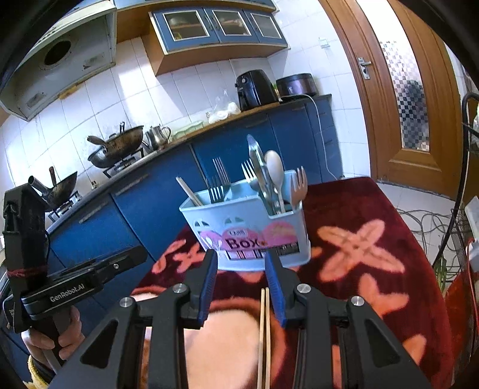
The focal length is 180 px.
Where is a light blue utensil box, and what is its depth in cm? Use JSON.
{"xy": [238, 227], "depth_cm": 26.6}
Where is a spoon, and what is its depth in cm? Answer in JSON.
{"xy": [273, 159], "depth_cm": 26.4}
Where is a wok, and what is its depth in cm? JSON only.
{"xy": [112, 150], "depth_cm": 63.2}
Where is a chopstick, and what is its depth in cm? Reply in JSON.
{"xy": [182, 182], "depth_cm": 32.2}
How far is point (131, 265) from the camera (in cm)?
14.9
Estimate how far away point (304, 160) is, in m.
1.140
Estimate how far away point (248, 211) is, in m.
0.249
